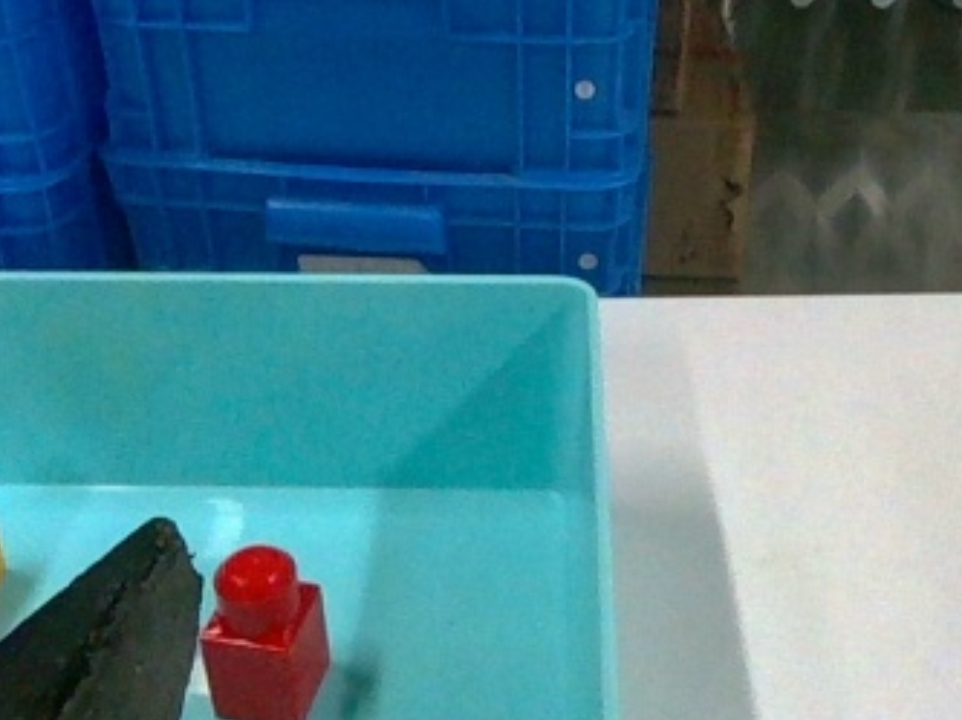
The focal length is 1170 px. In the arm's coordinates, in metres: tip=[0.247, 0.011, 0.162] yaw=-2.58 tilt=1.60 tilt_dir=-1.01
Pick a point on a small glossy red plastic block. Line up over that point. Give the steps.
Small glossy red plastic block: at (264, 640)
Where the gripper would land: below the picture
Offset right in the picture: about -0.102 m
Offset up in the picture: about 0.183 m
Picture right, in the arm's axes = (cos(yaw), sin(yaw)) = (cos(-2.58), sin(-2.58)) = (-0.846, -0.533)
Picture up, in the arm's axes = (-sin(yaw), cos(yaw)) = (0.533, -0.846)
Move = offset right * picture right + offset up * picture up = -0.102 * (-0.846, -0.533) + 0.183 * (0.533, -0.846) = (0.184, -0.100) m
New position = tip + move = (0.247, 0.011) + (0.184, -0.100) = (0.431, -0.089) m
Length of the move = sqrt(0.184^2 + (-0.100)^2) = 0.209 m
Lined up before the move (within 0.02 m)? 0.209 >= 0.02, so no
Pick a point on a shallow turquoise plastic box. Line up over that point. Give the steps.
Shallow turquoise plastic box: at (400, 429)
Where the gripper would land: below the picture
Offset right in the picture: about -0.075 m
Offset up in the picture: about 0.303 m
Picture right, in the arm's axes = (cos(yaw), sin(yaw)) = (cos(-2.58), sin(-2.58)) = (-0.846, -0.533)
Picture up, in the arm's axes = (-sin(yaw), cos(yaw)) = (0.533, -0.846)
Move = offset right * picture right + offset up * picture up = -0.075 * (-0.846, -0.533) + 0.303 * (0.533, -0.846) = (0.225, -0.216) m
New position = tip + move = (0.247, 0.011) + (0.225, -0.216) = (0.472, -0.205) m
Length of the move = sqrt(0.225^2 + (-0.216)^2) = 0.312 m
Lined up before the move (within 0.02 m)? 0.312 >= 0.02, so no
